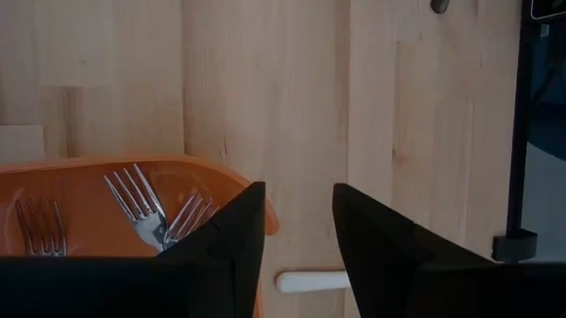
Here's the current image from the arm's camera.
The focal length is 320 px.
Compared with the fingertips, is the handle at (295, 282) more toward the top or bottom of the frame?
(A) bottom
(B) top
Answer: (A) bottom
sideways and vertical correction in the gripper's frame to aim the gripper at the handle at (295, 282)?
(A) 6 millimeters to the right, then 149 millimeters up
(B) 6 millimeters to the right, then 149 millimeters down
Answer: (B) 6 millimeters to the right, then 149 millimeters down
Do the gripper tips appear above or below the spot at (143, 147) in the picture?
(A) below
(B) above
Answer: (A) below
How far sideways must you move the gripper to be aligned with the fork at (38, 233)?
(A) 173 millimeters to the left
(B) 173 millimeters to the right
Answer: (A) 173 millimeters to the left
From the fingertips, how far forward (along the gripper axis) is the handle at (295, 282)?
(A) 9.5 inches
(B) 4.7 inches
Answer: (B) 4.7 inches
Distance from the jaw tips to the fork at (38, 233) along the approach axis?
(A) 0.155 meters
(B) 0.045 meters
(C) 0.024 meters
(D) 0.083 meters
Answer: (D) 0.083 meters
